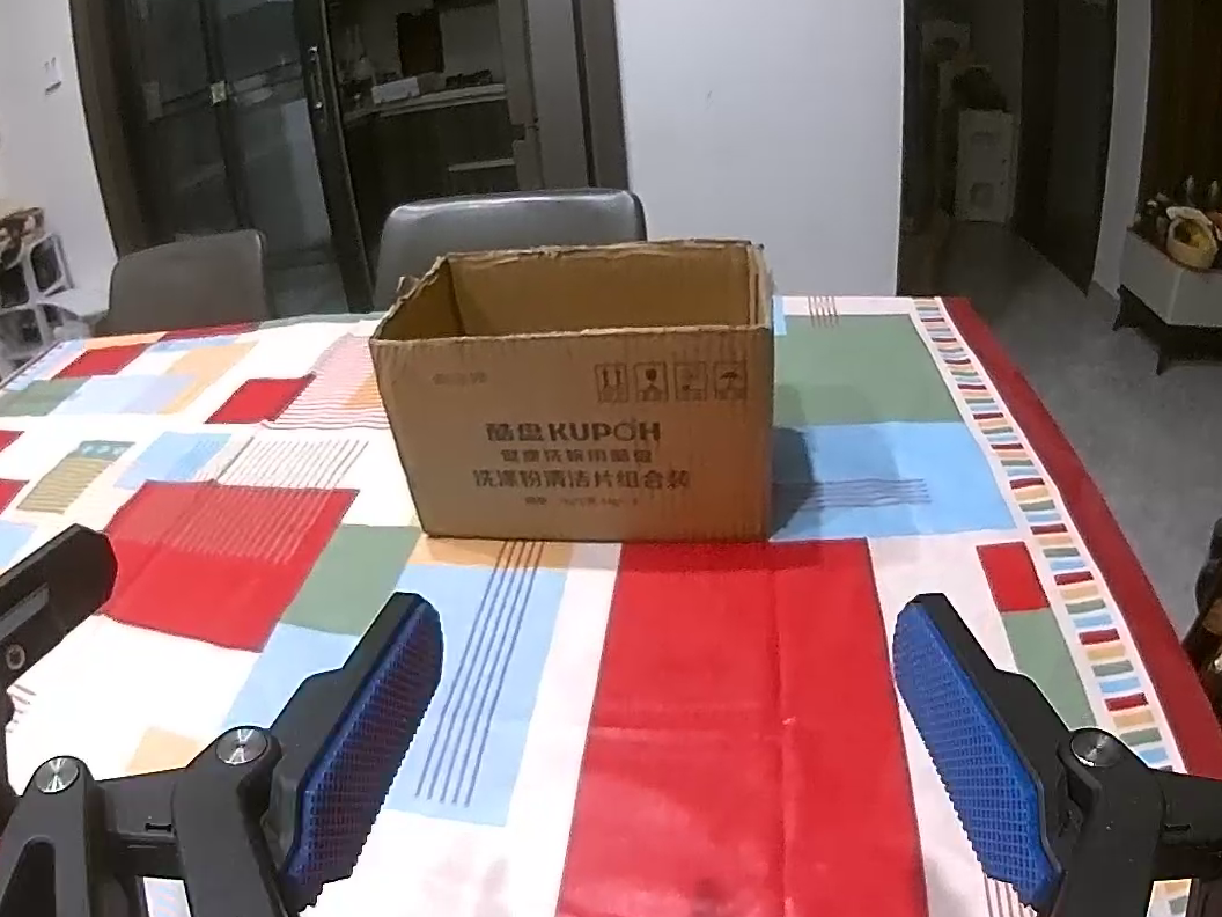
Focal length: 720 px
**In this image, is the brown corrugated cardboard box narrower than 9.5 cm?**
No

